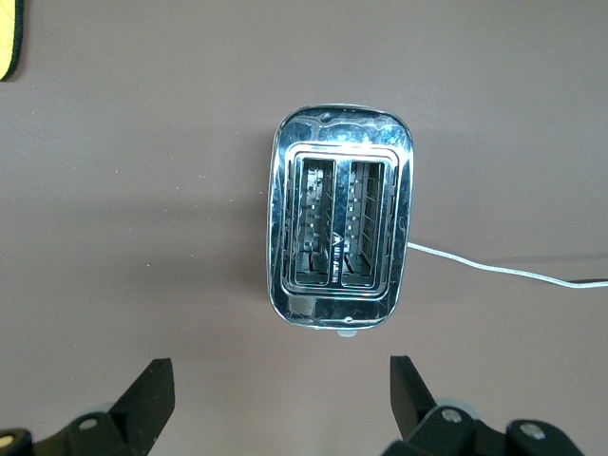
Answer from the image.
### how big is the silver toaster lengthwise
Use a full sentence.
Judging from the image, the silver toaster is about 25.0 centimetres long.

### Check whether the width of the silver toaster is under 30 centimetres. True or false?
true

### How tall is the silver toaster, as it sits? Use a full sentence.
The silver toaster stands 18.2 centimetres high.

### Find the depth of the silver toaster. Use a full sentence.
The silver toaster has a depth from the camera of 39.9 centimetres.

